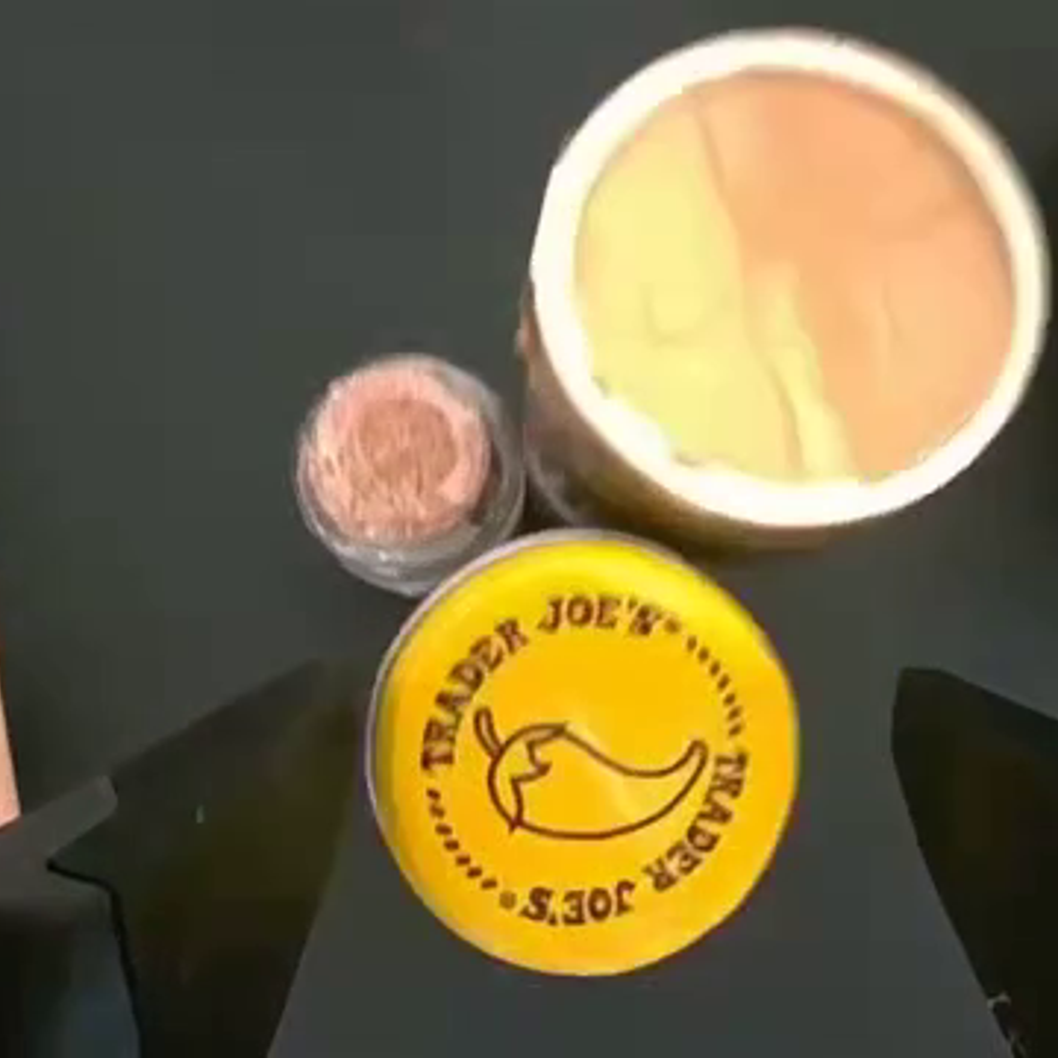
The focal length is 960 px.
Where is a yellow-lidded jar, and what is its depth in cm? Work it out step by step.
Position in the image: (586, 745)
Opposite edges: (426, 599), (735, 909)
Span in pixels = √((735 − 426)² + (909 − 599)²) = 438 px
Real span ≈ 4.8 cm
Distance from the camera = focal length × real span ÷ span in pixels = 960 × 4.8 ÷ 438 = 10.5 cm
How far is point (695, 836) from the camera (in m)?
0.104
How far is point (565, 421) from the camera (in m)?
0.112
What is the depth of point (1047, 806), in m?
0.081
